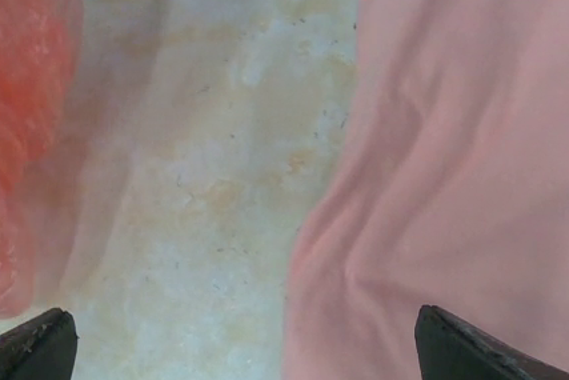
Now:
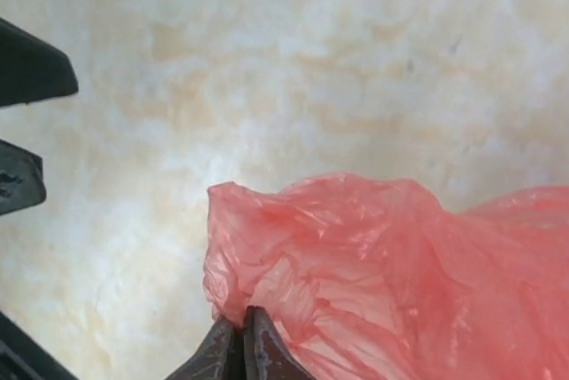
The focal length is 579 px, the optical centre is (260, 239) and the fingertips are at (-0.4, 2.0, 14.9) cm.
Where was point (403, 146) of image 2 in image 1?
[198, 50]
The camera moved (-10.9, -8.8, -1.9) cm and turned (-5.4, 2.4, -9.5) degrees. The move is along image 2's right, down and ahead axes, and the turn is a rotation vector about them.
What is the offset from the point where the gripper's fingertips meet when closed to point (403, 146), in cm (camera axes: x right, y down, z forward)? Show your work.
Match in image 1: (198, 50)
Lens distortion: small
With the camera's turn undone = (198, 50) rotated by (5.4, -2.4, 9.5) degrees = (209, -23)
Shift in x = 209 - 403 = -194 px
Pixels from centre = 209 - 260 = -51 px
Depth = (focal length · move right - pixels from centre · move ahead) / shift = (579 · (-10.9) - (-51) · (-1.9)) / (-194) = (-6311.1 - 96.9) / (-194) = -6408 / (-194) = 33.0 cm
Right of the camera = (x - centre x) · depth / focal length = (403 - 260) · 33.0 / 579 = 8.2 cm
Down from the camera = (y - centre y) · depth / focal length = (146 - 239) · 33.0 / 579 = -5.3 cm
From the fingertips = (right, down, depth) - fingertips = (8.2, -5.3, 33.0) - (-0.4, 2.0, 14.9) = (8.6, -7.3, 18.1) cm
If I closed now, would that point be between the fingertips? no
